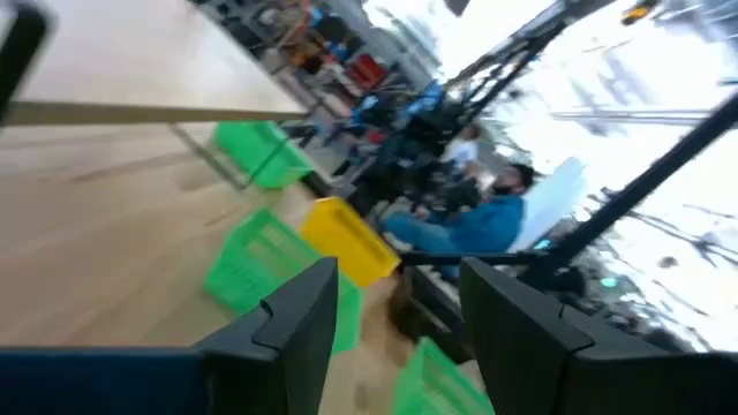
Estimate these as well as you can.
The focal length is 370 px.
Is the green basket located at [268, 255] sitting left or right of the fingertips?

left

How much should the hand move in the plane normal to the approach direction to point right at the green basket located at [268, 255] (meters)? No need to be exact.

left: 0.13 / down: 0.14

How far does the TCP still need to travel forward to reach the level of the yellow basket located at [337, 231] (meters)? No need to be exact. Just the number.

0.41

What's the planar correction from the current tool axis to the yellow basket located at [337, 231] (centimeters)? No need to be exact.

left: 6 / down: 16

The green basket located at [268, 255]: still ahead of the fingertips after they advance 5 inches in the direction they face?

Yes.

